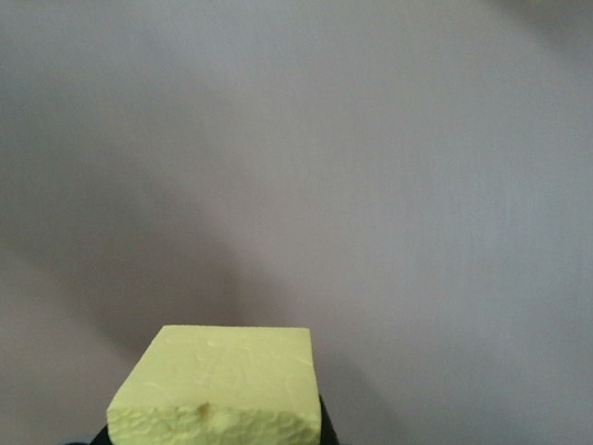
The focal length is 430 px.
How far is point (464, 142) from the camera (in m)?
0.207
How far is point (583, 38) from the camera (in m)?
0.192
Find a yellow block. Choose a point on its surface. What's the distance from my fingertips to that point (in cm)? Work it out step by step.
Where the fingertips would meet: at (226, 428), depth ≈ 16.4 cm
Yellow block: at (213, 418), depth ≈ 11.2 cm
Ahead = object depth - fingertip depth = 11.2 - 16.4 = -5.2 cm
Right of the fingertips ≈ 0.0 cm
Down from the fingertips ≈ -2.2 cm
Distance = √(ahead² + right² + down²) = √((-5.2)² + 0.0² + (-2.2)²) = 5.6 cm
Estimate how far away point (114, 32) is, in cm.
21.3
